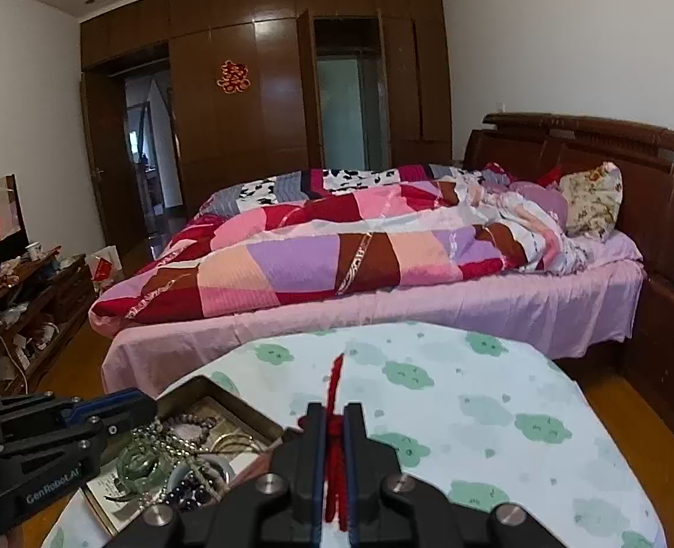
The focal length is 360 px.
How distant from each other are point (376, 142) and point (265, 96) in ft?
4.023

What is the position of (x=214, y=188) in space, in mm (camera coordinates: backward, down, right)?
(-3175, -825, -1132)

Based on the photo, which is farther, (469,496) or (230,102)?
(230,102)

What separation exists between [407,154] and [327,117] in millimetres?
1124

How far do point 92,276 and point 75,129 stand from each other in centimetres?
142.3

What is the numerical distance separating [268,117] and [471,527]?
3378 mm

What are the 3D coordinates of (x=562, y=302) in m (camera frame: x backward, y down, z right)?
(-0.986, 0.068, 0.725)

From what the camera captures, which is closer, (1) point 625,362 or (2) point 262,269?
(2) point 262,269

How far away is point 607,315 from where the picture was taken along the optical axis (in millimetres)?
1029

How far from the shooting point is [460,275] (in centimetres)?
102.5

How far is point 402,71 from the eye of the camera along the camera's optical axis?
294.5 cm

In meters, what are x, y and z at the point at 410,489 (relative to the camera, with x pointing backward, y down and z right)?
(-0.070, 0.049, 0.017)

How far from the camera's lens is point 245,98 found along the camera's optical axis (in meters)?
2.911

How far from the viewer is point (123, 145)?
3.315 meters

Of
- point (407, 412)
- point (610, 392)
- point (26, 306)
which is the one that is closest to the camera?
point (407, 412)

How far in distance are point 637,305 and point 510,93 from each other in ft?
6.231

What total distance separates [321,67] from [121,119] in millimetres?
2301

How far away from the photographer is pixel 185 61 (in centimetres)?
266.2

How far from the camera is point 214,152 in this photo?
120.07 inches

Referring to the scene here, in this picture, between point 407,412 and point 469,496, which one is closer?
point 469,496

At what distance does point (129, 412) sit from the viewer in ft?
0.571

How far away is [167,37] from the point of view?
2530 millimetres

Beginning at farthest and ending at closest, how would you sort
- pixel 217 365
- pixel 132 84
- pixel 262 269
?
pixel 132 84
pixel 262 269
pixel 217 365
